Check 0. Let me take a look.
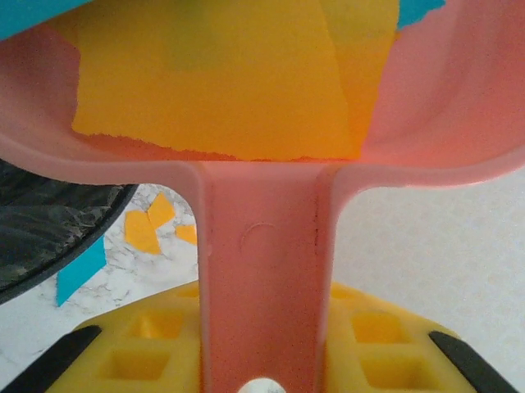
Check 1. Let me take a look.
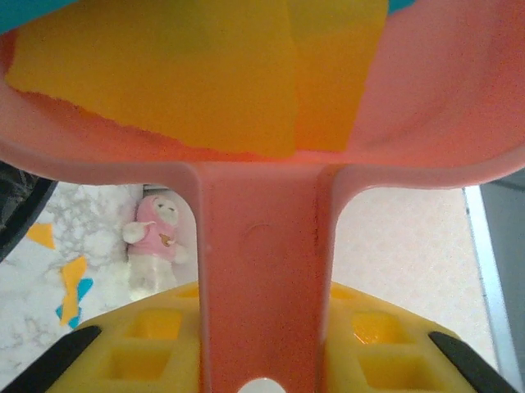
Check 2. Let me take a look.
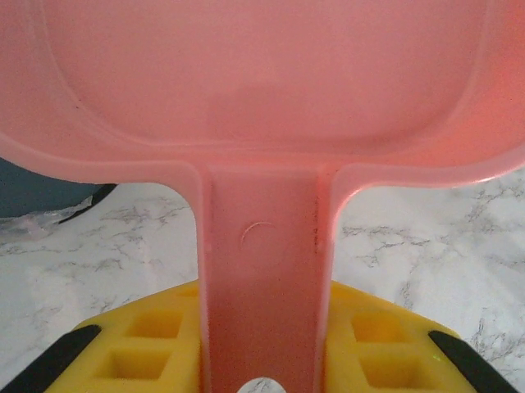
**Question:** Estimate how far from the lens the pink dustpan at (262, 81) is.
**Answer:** Roughly 3.6 inches.

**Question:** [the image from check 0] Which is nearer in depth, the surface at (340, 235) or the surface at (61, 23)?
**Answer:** Going with the surface at (61, 23).

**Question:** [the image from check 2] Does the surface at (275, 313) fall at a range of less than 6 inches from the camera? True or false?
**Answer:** True.

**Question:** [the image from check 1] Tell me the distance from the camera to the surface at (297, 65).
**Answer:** Its depth is about 3.2 inches.

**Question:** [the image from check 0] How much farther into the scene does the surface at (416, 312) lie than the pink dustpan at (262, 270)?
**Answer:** Around 28.2 inches deeper.

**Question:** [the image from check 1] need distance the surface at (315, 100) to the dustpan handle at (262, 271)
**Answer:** approx 1.8 inches

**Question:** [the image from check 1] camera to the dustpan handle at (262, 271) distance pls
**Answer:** About 2.5 inches from the camera.

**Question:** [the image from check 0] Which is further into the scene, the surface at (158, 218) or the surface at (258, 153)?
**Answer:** That would be the surface at (158, 218).

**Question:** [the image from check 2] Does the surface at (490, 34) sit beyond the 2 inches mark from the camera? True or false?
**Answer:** True.

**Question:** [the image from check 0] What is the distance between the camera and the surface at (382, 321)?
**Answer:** 2.9 inches from the camera.

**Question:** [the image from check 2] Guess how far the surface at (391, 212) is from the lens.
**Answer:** That's 17.0 inches.

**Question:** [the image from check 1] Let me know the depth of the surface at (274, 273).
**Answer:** Around 2.5 inches.

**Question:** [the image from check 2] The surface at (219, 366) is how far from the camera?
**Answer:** It's 2.4 inches away.

